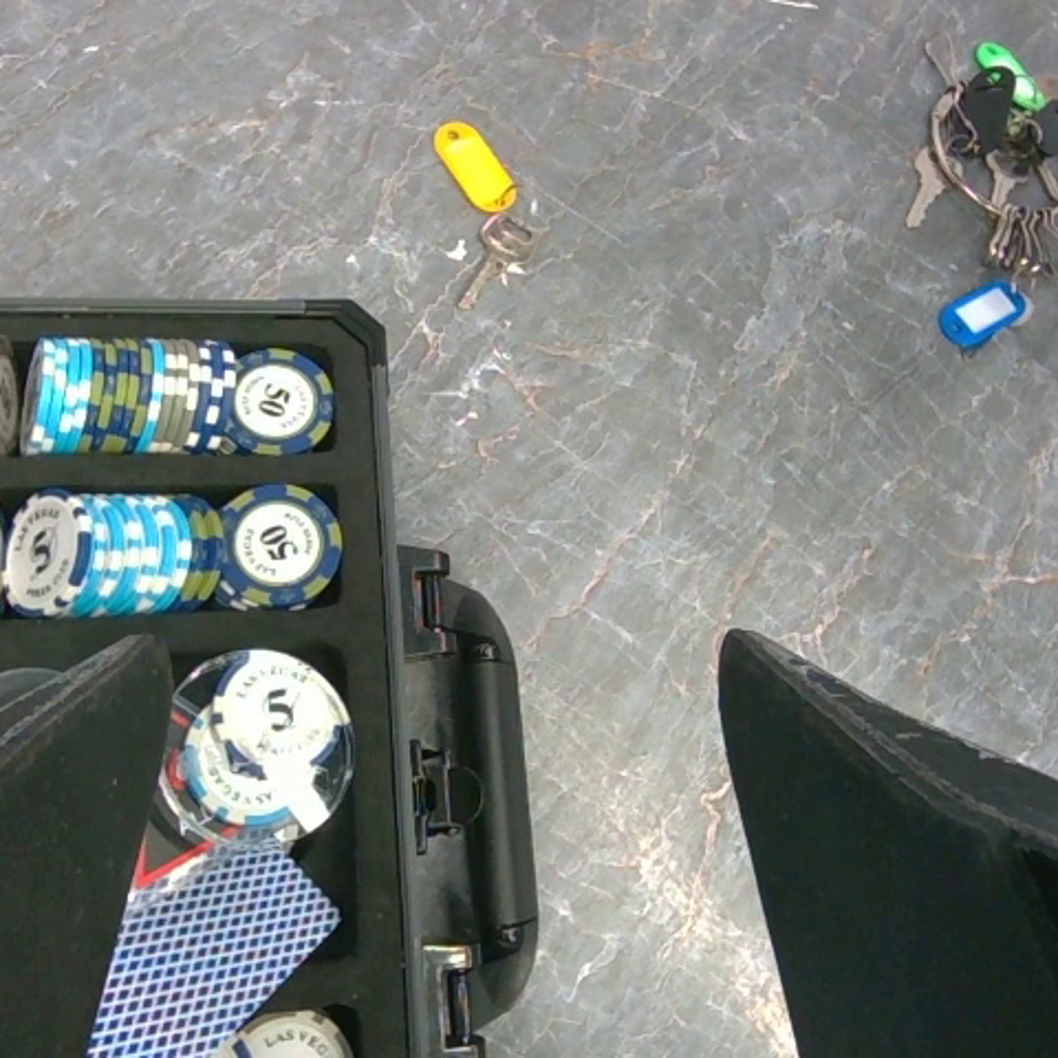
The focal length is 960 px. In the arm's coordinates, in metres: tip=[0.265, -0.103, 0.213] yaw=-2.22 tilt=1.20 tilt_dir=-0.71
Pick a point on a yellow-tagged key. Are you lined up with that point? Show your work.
Yellow-tagged key: pixel (472, 164)
Where the gripper would land if it went straight down: (368, 743)
Error right in the picture ~ 0.043 m
Error up in the picture ~ 0.254 m
Picture right, in the arm's axes = (cos(yaw), sin(yaw)) = (cos(-2.22), sin(-2.22)) = (-0.605, -0.797)
Picture up, in the arm's axes = (-sin(yaw), cos(yaw)) = (0.797, -0.605)
Move = error right * picture right + error up * picture up = 0.043 * (-0.605, -0.797) + 0.254 * (0.797, -0.605) = (0.176, -0.188) m
Target = tip + move = (0.265, -0.103) + (0.176, -0.188) = (0.441, -0.291) m
Distance to move = sqrt(0.176**2 + (-0.188)**2) = 0.258 m
Lined up (within 0.02 m)? 0.258 >= 0.02, so no
